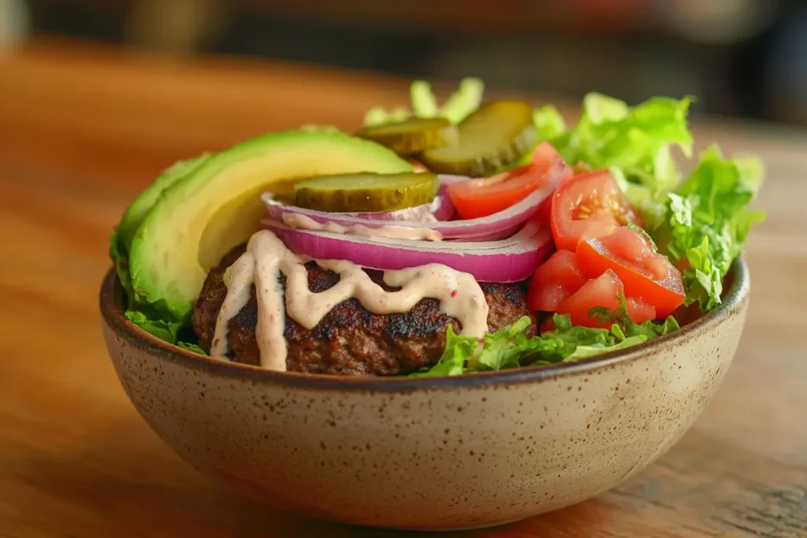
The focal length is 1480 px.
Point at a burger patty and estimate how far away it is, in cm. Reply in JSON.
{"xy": [350, 328], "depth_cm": 39.4}
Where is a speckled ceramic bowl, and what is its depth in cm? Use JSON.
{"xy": [425, 425], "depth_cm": 36.1}
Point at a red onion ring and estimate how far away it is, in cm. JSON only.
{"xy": [424, 253], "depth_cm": 40.3}
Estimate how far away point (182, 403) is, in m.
0.383
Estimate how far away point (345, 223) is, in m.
0.412
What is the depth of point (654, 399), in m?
0.381
